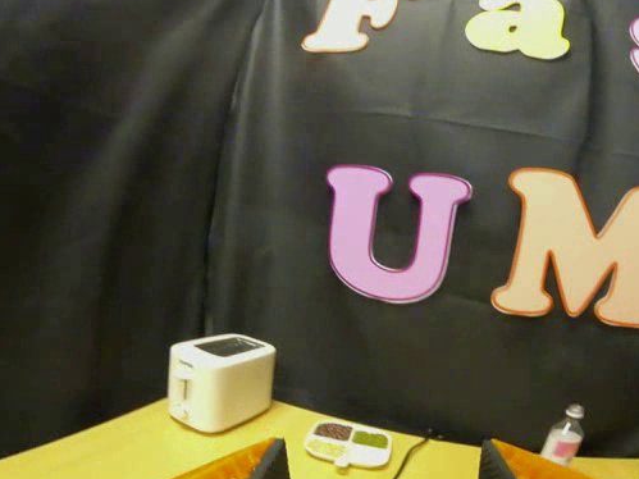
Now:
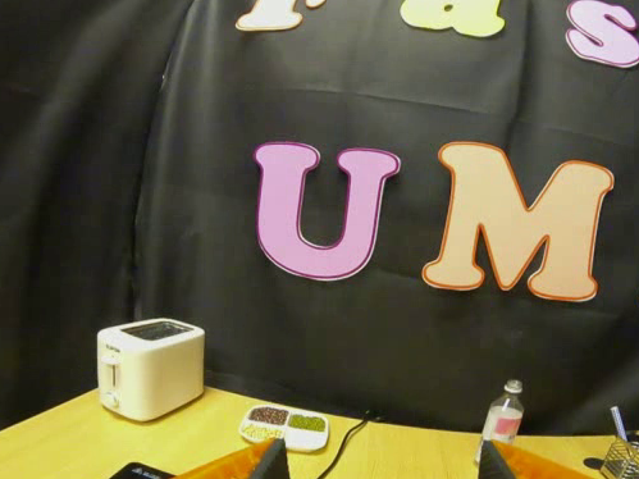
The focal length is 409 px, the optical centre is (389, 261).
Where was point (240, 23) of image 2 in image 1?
[306, 44]
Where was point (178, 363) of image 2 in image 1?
[248, 378]
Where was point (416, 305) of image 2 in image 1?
[485, 329]
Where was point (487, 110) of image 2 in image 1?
[556, 135]
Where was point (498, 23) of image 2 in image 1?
[564, 45]
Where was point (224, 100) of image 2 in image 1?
[295, 122]
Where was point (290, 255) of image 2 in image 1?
[361, 277]
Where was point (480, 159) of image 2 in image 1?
[551, 185]
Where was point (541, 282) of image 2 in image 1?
[607, 309]
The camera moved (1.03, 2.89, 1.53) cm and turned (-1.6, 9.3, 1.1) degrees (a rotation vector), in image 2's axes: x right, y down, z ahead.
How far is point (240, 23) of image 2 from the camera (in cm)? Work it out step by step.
In image 1: (306, 44)
Lens distortion: too large to triangulate
Depth by eye ≈ 76.3 cm
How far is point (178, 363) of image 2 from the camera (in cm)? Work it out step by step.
In image 1: (248, 378)
Lens distortion: too large to triangulate
Depth by eye ≈ 66.7 cm
